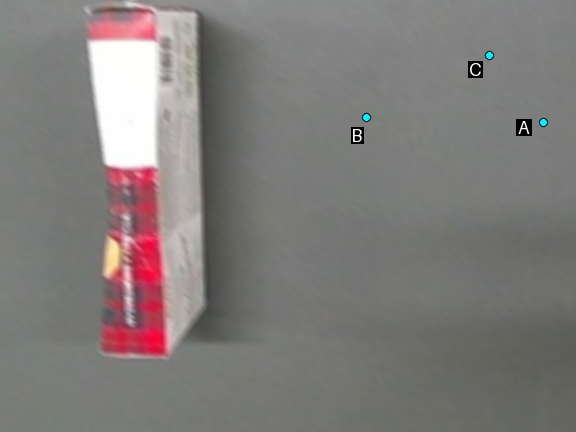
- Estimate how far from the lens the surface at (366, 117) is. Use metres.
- The depth is 0.534 m.
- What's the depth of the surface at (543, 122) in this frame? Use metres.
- Close to 0.519 m.
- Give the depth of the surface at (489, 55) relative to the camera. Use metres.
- Looks like 0.514 m.
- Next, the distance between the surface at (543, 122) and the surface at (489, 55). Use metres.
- It's about 0.057 m.
